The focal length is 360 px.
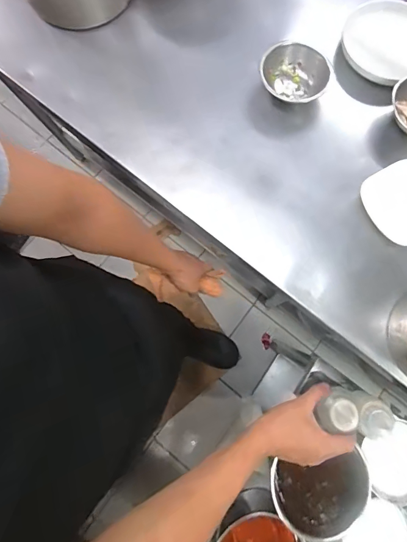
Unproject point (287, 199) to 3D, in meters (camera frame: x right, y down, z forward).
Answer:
(0.182, -0.156, 0.722)

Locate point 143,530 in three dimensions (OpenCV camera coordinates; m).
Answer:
(-0.051, 0.239, 0.400)

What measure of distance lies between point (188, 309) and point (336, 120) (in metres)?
1.05

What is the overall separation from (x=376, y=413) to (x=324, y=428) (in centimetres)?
8.8

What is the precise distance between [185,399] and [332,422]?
950mm

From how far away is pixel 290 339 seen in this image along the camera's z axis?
146.1 centimetres

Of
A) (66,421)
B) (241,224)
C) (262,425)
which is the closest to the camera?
(262,425)

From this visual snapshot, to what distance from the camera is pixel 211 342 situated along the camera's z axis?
1469 millimetres

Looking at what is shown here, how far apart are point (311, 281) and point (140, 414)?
1.212 feet

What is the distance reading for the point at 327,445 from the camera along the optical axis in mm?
530

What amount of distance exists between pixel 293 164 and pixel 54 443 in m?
0.63

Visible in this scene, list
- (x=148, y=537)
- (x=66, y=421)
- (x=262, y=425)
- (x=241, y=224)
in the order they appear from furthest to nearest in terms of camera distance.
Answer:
1. (x=241, y=224)
2. (x=66, y=421)
3. (x=262, y=425)
4. (x=148, y=537)

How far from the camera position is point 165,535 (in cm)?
39.8

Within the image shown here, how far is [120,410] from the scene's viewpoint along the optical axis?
0.65 m

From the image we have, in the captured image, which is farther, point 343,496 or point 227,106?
point 227,106

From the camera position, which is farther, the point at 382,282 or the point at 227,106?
the point at 227,106

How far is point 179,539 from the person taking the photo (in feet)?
1.32

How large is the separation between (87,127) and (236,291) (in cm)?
92.9

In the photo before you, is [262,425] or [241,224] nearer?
[262,425]

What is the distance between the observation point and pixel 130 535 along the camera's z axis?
397mm

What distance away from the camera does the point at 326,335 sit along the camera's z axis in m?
1.10

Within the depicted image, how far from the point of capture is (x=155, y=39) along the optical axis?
76.7 centimetres

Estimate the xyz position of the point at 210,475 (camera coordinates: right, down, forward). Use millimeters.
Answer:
(15, 230, 465)
